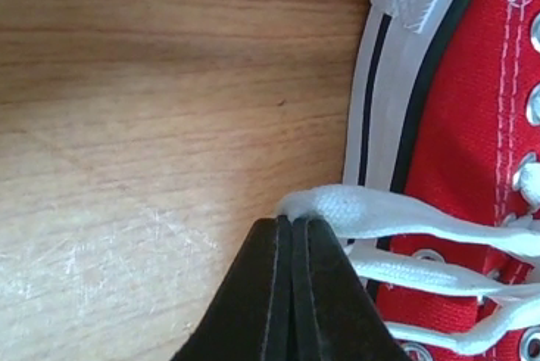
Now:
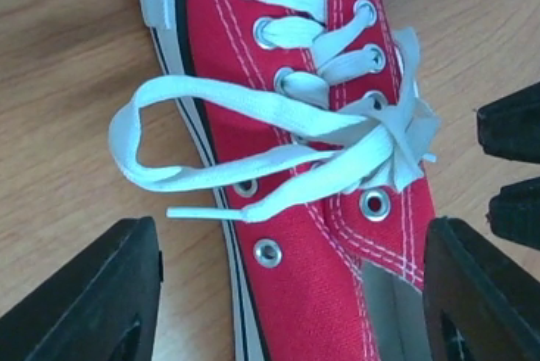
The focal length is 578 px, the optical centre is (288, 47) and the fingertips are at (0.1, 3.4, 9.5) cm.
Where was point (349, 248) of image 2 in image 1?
out of view
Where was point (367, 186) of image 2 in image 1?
[537, 325]
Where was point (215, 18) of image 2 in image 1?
[493, 57]
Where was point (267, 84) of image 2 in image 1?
[512, 167]
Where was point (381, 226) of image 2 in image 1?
out of view
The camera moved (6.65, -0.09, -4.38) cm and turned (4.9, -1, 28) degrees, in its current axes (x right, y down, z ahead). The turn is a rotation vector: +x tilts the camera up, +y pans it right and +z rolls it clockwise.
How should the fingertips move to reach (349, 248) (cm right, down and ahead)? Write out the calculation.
In image 1: out of view, so can't triangulate
Depth ≈ 17.2 cm
Right of the camera = (x - centre x) * depth / focal length = (349 - 288) * 17.2 / 578 = 1.8 cm
Down from the camera = (y - centre y) * depth / focal length = (248 - 47) * 17.2 / 578 = 6.0 cm
From the fingertips = (right, down, depth) - fingertips = (1.8, 6.0, 17.2) - (0.1, 3.4, 9.5) = (1.7, 2.6, 7.7) cm
Between the fingers? no
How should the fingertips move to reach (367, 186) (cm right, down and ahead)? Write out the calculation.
In image 1: (537, 325)
Lens distortion: small
With the camera's turn undone = (537, 325) rotated by (-4.9, 1, -28) degrees = (676, 227)
Shift in x = 676 - 367 = 309 px
Pixels from centre = 676 - 288 = 388 px
Depth = (focal length * move right - pixels from centre * move ahead) / shift = (578 * 6.65 - 388 * (-4.38)) / 309 = (3843.7 - (-1699.44)) / 309 = 5543.14 / 309 = 17.9 cm
Right of the camera = (x - centre x) * depth / focal length = (367 - 288) * 17.9 / 578 = 2.4 cm
Down from the camera = (y - centre y) * depth / focal length = (186 - 47) * 17.9 / 578 = 4.3 cm
From the fingertips = (right, down, depth) - fingertips = (2.4, 4.3, 17.9) - (0.1, 3.4, 9.5) = (2.3, 0.9, 8.4) cm
Between the fingers? no
